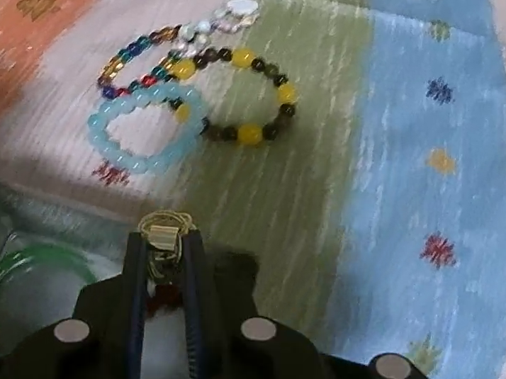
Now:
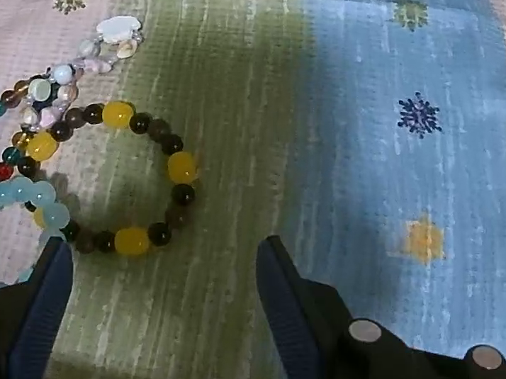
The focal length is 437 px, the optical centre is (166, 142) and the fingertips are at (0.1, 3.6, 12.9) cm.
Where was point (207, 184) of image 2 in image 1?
[302, 107]
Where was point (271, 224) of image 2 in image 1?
[344, 136]
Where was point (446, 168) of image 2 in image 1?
[457, 124]
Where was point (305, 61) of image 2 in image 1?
[367, 47]
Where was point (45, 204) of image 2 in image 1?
[191, 100]
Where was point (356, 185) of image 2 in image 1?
[399, 123]
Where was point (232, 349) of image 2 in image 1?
[317, 210]
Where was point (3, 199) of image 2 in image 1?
[154, 96]
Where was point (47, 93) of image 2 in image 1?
[192, 36]
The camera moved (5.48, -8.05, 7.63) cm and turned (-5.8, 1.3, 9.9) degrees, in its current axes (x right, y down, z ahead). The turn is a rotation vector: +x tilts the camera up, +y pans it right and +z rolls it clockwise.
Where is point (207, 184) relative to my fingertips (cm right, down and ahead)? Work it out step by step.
Match in image 1: (302, 107)
Lens distortion: small
With the camera's turn undone = (302, 107) rotated by (5.8, -1.3, -9.9) degrees = (281, 40)
Shift in y = 40 − 184 = -144 px
Pixels from centre = 40 − 142 = -102 px
Depth = (focal length × move down − pixels from centre × move ahead) / shift = (437 × (-8.05) − (-102) × 7.63) / (-144) = (-3517.85 − (-778.26)) / (-144) = -2739.59 / (-144) = 19.0 cm
Right of the camera = (x − centre x) × depth / focal length = (207 − 166) × 19.0 / 437 = 1.8 cm
Down from the camera = (y − centre y) × depth / focal length = (184 − 142) × 19.0 / 437 = 1.8 cm
Offset = (right, down, depth) − fingertips = (1.8, 1.8, 19.0) − (0.1, 3.6, 12.9) = (1.7, -1.8, 6.1) cm
Between the fingers? no
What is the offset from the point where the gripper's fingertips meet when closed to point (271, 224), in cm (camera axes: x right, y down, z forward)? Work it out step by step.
Match in image 1: (344, 136)
Lens distortion: noticeable, but triangulation still works here
With the camera's turn undone = (344, 136) rotated by (5.8, -1.3, -9.9) degrees = (327, 62)
Shift in y = 62 − 224 = -162 px
Pixels from centre = 62 − 142 = -80 px
Depth = (focal length × move down − pixels from centre × move ahead) / shift = (437 × (-8.05) − (-80) × 7.63) / (-162) = (-3517.85 − (-610.4)) / (-162) = -2907.45 / (-162) = 17.9 cm
Right of the camera ≈ 4.5 cm
Down from the camera ≈ 3.5 cm
Offset = (right, down, depth) − fingertips = (4.5, 3.5, 17.9) − (0.1, 3.6, 12.9) = (4.4, -0.1, 5.0) cm
Between the fingers? no
